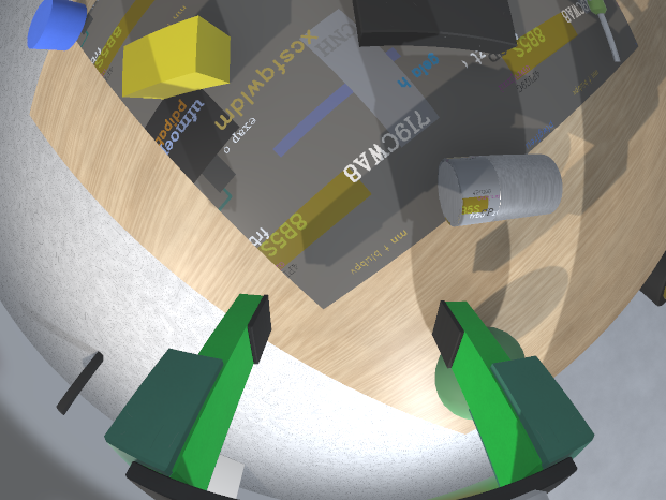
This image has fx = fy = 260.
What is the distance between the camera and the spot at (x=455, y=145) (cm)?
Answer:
It's roughly 11.9 cm from the lens.
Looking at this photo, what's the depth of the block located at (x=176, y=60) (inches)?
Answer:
It's 3.0 in away.
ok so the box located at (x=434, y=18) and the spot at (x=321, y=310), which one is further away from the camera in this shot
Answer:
The spot at (x=321, y=310) is the farther one.
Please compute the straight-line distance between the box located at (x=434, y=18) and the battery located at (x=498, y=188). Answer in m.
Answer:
It's about 0.080 m.
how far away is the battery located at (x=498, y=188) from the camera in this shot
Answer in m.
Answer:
The battery located at (x=498, y=188) sits about 0.096 m away.
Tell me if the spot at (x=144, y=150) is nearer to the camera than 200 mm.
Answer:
yes
